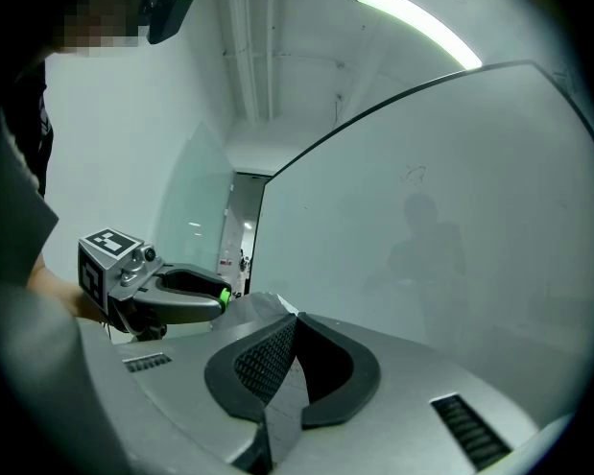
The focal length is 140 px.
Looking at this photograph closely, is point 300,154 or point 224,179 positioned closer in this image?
point 300,154

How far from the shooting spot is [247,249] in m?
2.602

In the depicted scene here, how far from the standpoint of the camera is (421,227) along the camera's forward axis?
0.635 ft

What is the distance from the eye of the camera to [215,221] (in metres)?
1.576

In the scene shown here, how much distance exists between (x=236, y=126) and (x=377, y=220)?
272.6 cm

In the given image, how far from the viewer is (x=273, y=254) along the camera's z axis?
1.859 ft

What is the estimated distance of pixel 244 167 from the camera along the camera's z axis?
1.854m

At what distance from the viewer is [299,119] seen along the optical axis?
6.944 ft

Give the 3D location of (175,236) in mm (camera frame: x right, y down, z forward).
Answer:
(-1042, -9, 1030)

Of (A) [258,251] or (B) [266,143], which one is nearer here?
(A) [258,251]

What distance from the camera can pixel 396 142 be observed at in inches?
9.64

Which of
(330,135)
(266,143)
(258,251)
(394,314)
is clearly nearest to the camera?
(394,314)

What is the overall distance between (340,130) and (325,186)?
0.680ft

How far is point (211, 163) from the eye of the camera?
135.9 centimetres

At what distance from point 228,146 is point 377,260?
245.7 cm

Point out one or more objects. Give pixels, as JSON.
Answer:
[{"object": "whiteboard", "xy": [452, 187]}, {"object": "paper", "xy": [280, 408]}]

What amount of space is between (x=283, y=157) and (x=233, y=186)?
821 millimetres

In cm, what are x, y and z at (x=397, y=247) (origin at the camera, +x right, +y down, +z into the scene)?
(17.4, 1.6, 22.0)
